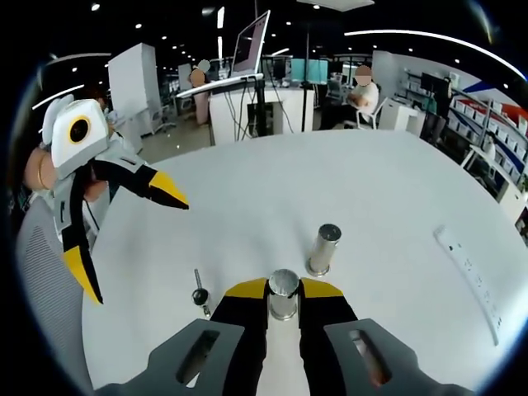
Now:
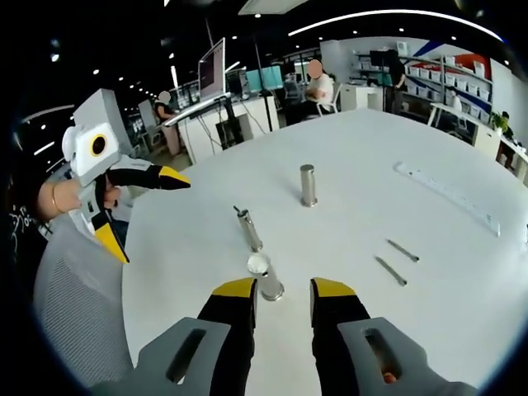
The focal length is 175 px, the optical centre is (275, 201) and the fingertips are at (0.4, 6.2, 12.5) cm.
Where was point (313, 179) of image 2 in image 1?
[332, 250]
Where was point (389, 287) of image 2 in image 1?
out of view
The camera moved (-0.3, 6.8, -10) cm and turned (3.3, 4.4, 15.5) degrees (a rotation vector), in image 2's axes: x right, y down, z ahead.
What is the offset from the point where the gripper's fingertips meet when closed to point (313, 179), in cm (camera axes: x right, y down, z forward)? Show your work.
Match in image 1: (332, 250)
Lens distortion: small
Without the rotation = (332, 250) rotated by (-3.3, -4.4, -15.5) degrees = (331, 244)
Parallax in y = 244 - 179 = 65 px
Pixels from centre = 244 - 201 = 43 px
Depth = (focal length * move down - pixels from centre * move ahead) / parallax = (175 * 6.8 - 43 * (-10)) / 65 = (1190 - (-430)) / 65 = 1620 / 65 = 24.9 cm
Right of the camera = (x - centre x) * depth / focal length = (313 - 275) * 24.9 / 175 = 5.4 cm
Down from the camera = (y - centre y) * depth / focal length = (179 - 201) * 24.9 / 175 = -3.1 cm
From the fingertips = (right, down, depth) - fingertips = (5.4, -3.1, 24.9) - (0.4, 6.2, 12.5) = (5.0, -9.3, 12.4) cm
Would closing now pinch that exact spot? no
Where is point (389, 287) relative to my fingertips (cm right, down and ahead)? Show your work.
Match in image 1: out of view, so can't triangulate
Estimated depth: about 14.5 cm
Right of the camera: about 12.6 cm
Down from the camera: about 9.4 cm
From the fingertips = (right, down, depth) - fingertips = (12.6, 9.4, 14.5) - (0.4, 6.2, 12.5) = (12.2, 3.2, 2.0) cm
Would closing now pinch that exact spot? no
